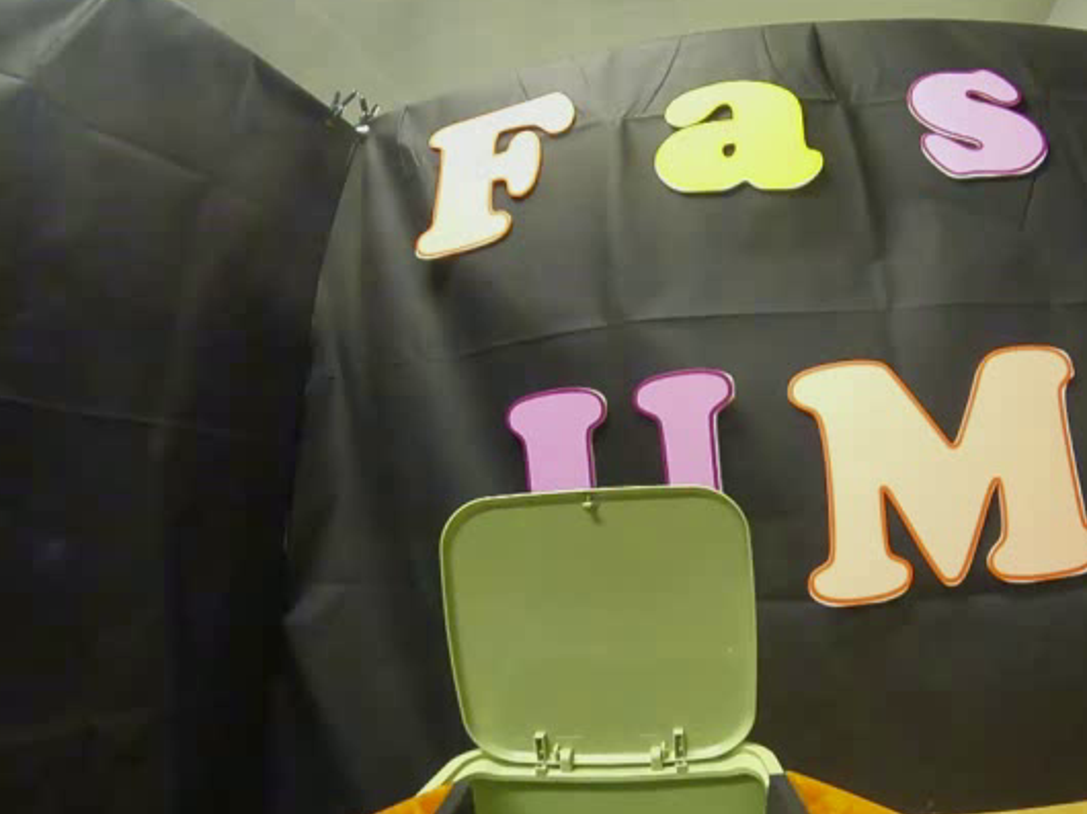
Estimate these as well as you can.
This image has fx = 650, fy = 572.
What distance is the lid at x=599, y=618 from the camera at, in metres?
0.380 m

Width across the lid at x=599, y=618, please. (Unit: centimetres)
18.6 cm

